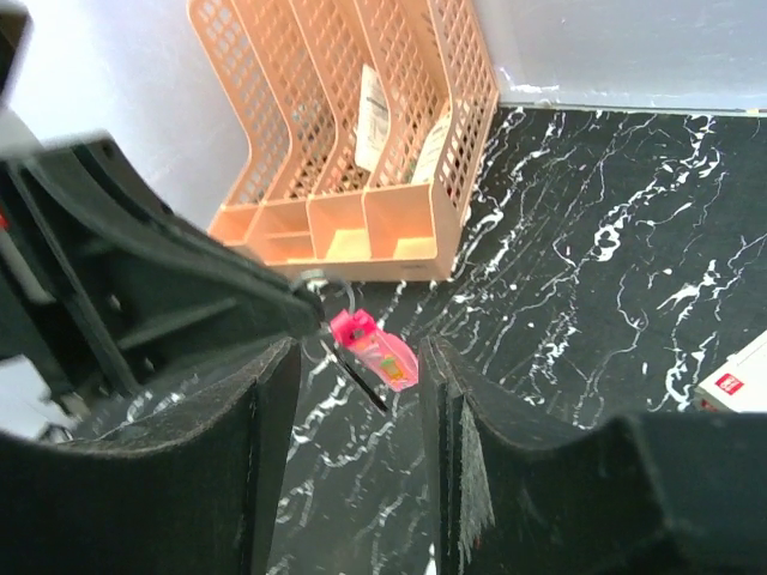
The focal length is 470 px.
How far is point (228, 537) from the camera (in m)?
0.08
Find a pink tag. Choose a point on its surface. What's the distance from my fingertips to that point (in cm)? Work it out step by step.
Where the fingertips would meet: at (358, 345), depth ≈ 14.9 cm
Pink tag: at (385, 353), depth ≈ 21.8 cm
Ahead = object depth − fingertip depth = 21.8 − 14.9 = 6.9 cm
Right of the fingertips ≈ 0.9 cm
Down from the fingertips ≈ 1.2 cm
Distance = √(ahead² + right² + down²) = √(6.9² + 0.9² + 1.2²) = 7.1 cm
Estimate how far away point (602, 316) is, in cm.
41.6
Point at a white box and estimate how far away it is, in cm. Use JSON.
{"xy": [736, 388], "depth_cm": 31.0}
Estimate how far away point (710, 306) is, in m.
0.38
